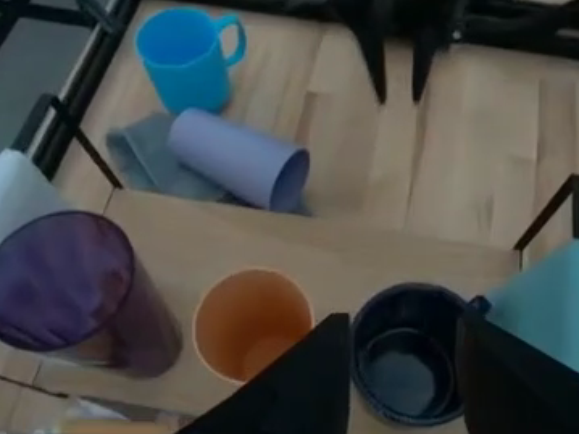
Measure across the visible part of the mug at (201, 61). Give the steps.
Physical size ≈ 10.8 cm
Edge pixels: (144, 61), (237, 61)
Size in pixels = 237 - 144 = 93 px
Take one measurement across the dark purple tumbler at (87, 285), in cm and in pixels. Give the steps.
Physical size ≈ 8.6 cm
Edge pixels: (70, 359), (104, 218)
Size in pixels = √((104 - 70)² + (359 - 218)²) = 145 px
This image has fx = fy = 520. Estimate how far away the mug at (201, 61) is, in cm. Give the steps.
Depth = focal length × physical size / size in pixels = 520 × 10.8 / 93 = 60.4 cm
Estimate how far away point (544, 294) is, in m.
0.368
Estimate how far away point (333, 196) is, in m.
0.570
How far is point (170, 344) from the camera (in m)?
0.407
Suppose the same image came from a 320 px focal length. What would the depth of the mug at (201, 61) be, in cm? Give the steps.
Depth = focal length × physical size / size in pixels = 320 × 10.8 / 93 = 37.2 cm
